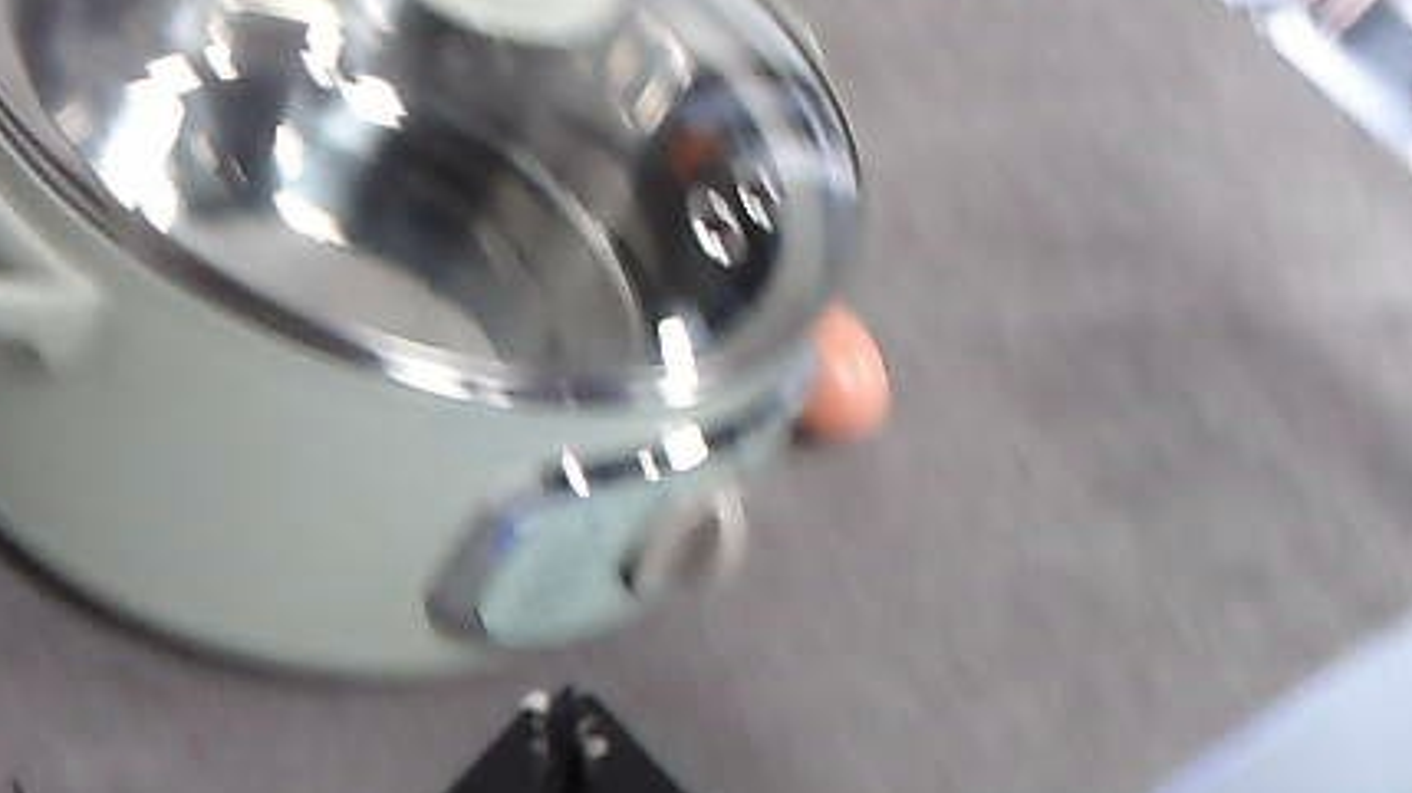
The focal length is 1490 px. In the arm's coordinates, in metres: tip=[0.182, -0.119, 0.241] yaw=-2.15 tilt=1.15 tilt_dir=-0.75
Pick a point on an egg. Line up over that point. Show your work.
Egg: at (844, 376)
Where the gripper would land: below the image
Offset right in the image ≈ 0.185 m
Offset up in the image ≈ 0.320 m
Image right, in the arm's axes = (cos(yaw), sin(yaw)) = (cos(-2.15), sin(-2.15)) = (-0.547, -0.837)
Image up, in the arm's axes = (-sin(yaw), cos(yaw)) = (0.837, -0.547)
Move = offset right × image right + offset up × image up = 0.185 × (-0.547, -0.837) + 0.320 × (0.837, -0.547) = (0.167, -0.330) m
New position = tip + move = (0.182, -0.119) + (0.167, -0.330) = (0.349, -0.449) m
Length of the move = √(0.167² + (-0.330)²) = 0.370 m
Already lined up (within 0.02 m)? 0.370 ≥ 0.02, so no
